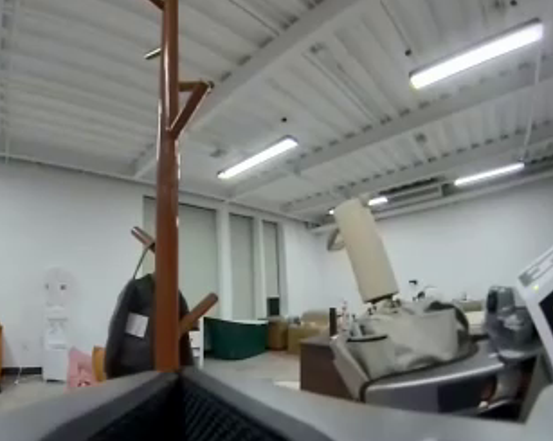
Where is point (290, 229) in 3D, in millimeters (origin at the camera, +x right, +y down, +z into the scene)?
(286, 176, 5578)

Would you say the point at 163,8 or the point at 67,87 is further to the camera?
the point at 67,87

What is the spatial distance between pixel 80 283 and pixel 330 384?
2.859 m

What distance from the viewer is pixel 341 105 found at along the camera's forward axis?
9.587 ft

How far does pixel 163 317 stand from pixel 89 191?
3.479 meters

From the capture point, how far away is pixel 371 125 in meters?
3.363

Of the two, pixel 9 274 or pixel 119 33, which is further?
pixel 9 274

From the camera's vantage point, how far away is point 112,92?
2043 millimetres

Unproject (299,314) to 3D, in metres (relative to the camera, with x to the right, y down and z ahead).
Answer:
(0.496, 1.741, 5.155)

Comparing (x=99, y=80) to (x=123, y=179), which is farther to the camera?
(x=123, y=179)

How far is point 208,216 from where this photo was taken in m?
4.487

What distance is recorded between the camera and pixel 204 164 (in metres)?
3.712

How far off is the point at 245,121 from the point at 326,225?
3.350m

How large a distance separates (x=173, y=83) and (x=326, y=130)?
10.502 ft

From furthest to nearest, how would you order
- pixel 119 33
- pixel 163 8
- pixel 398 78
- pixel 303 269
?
pixel 303 269 → pixel 398 78 → pixel 119 33 → pixel 163 8

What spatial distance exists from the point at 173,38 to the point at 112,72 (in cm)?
201.4

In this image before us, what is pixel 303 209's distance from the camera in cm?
533.6

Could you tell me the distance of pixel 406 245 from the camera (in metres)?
5.455

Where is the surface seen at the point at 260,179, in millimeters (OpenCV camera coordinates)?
(-235, -642, 4294)

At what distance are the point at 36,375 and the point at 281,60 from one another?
3.921 meters

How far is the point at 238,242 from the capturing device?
473.6 cm

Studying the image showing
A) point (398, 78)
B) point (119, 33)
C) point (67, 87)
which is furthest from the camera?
point (398, 78)

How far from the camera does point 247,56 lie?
6.818ft
